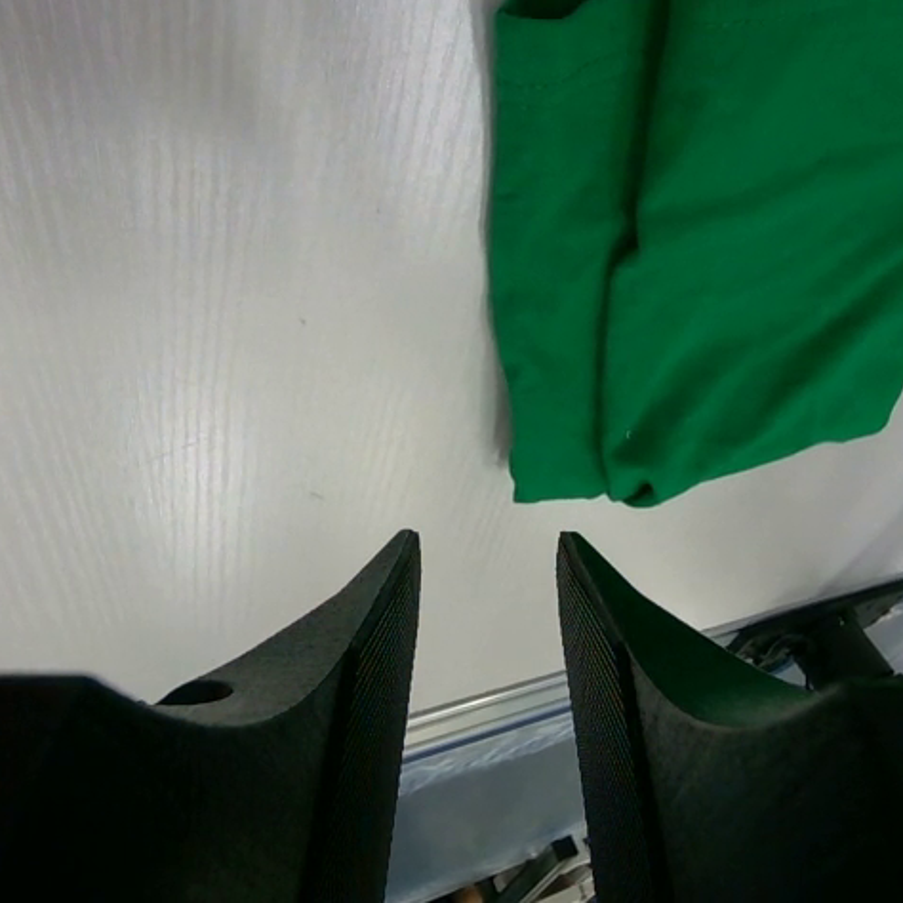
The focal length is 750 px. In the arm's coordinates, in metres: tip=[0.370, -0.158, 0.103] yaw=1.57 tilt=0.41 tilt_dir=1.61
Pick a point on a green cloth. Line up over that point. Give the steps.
Green cloth: pixel (740, 170)
Going straight down, the gripper lands at: (356, 284)
Gap right in the picture ≈ 0.104 m
Gap up in the picture ≈ 0.023 m
Picture right, in the arm's axes = (cos(yaw), sin(yaw)) = (cos(1.57), sin(1.57)) = (0.001, 1.000)
Picture up, in the arm's axes = (-sin(yaw), cos(yaw)) = (-1.000, 0.001)
Move = gap right × picture right + gap up × picture up = 0.104 × (0.001, 1.000) + 0.023 × (-1.000, 0.001) = (-0.023, 0.104) m
Target = tip + move = (0.370, -0.158) + (-0.023, 0.104) = (0.347, -0.054) m
Length of the move = √((-0.023)² + 0.104²) = 0.107 m
Lined up to begin with (within 0.02 m)? 0.107 ≥ 0.02, so no
